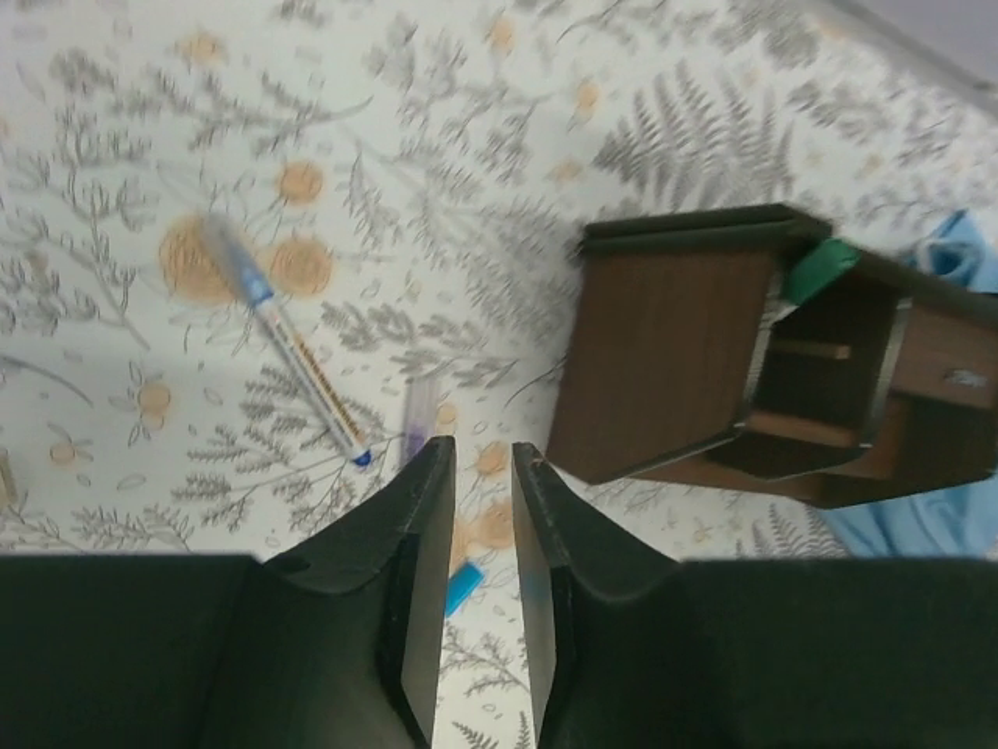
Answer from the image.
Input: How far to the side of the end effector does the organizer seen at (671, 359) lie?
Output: Right by 8.2 cm.
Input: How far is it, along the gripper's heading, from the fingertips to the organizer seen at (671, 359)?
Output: 9.8 cm.
